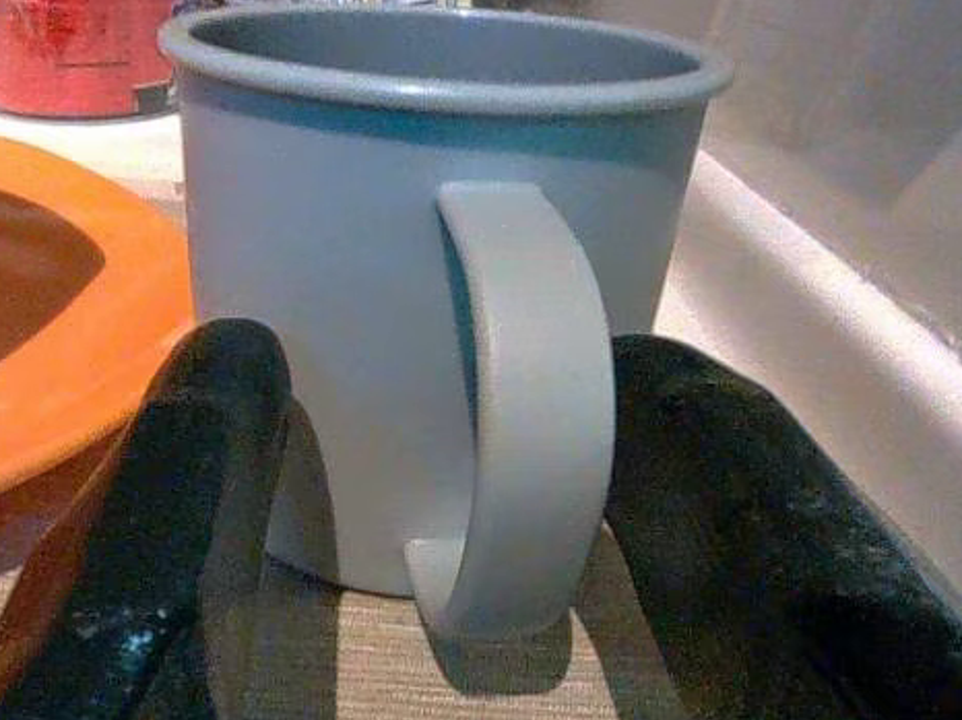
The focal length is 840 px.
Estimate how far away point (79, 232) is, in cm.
23.7
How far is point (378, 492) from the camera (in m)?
0.116
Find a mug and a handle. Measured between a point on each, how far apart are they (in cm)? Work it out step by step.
Mug: at (436, 192), depth ~ 9.6 cm
Handle: at (500, 582), depth ~ 8.1 cm
Difference across the image ~ 4.0 cm
Depth difference = 9.6 - 8.1 = 1.5 cm
Distance = sqrt(difference across the image**2 + depth difference**2) = sqrt(4.0**2 + 1.5**2) = 4.3 cm
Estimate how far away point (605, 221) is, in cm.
10.5
